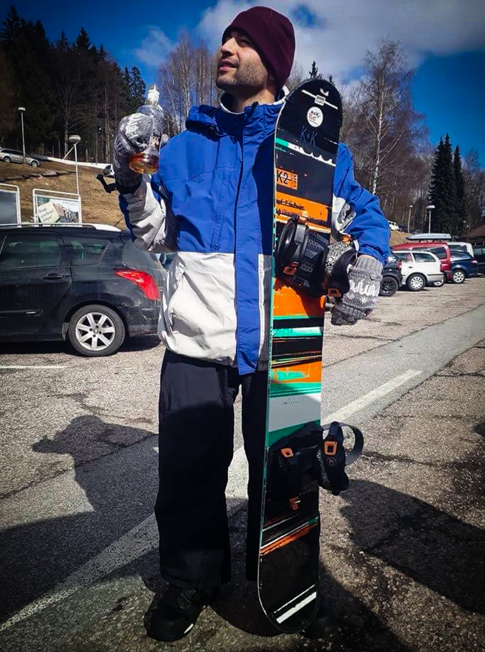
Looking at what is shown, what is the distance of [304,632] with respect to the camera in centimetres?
159

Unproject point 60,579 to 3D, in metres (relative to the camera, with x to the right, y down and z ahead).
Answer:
(-0.78, 1.09, 1.87)

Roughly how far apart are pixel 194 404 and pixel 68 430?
2.27 meters

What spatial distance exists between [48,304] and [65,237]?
3.15 ft

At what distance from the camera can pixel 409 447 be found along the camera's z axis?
126 inches

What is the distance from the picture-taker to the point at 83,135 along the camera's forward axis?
5656cm

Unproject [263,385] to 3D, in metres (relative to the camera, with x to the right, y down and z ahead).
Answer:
(0.08, 0.23, 1.67)

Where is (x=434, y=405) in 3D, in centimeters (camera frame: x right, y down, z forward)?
(182, 76, 412)

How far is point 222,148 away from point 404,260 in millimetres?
17572

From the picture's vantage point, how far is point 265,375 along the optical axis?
5.48 ft

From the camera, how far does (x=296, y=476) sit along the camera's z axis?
158 centimetres

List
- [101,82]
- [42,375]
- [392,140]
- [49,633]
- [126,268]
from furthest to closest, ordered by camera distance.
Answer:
[101,82]
[392,140]
[126,268]
[42,375]
[49,633]

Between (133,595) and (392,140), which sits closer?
(133,595)

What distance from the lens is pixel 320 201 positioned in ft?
5.68

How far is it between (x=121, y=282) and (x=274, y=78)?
4348mm

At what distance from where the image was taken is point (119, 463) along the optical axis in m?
2.91

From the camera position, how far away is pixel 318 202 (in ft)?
5.67

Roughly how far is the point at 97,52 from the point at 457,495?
79280 millimetres

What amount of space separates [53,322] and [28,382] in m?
1.18

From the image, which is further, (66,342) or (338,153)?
(66,342)

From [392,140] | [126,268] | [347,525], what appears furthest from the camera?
[392,140]

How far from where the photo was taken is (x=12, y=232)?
5.78 m

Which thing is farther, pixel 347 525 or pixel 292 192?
pixel 347 525
